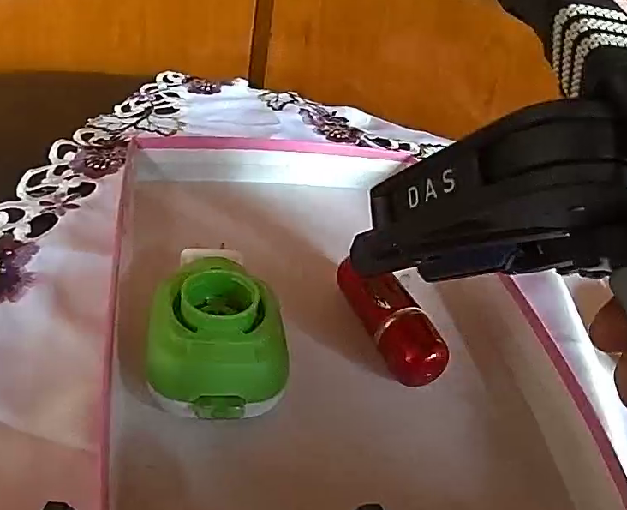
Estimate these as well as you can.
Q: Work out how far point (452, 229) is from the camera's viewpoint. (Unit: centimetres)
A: Estimated at 12.7 centimetres.
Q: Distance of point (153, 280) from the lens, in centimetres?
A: The camera is 24.0 centimetres from point (153, 280).
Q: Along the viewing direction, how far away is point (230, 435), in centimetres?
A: 18.0 centimetres.
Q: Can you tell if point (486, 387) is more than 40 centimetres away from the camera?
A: no
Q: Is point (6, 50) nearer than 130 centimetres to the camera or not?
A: yes
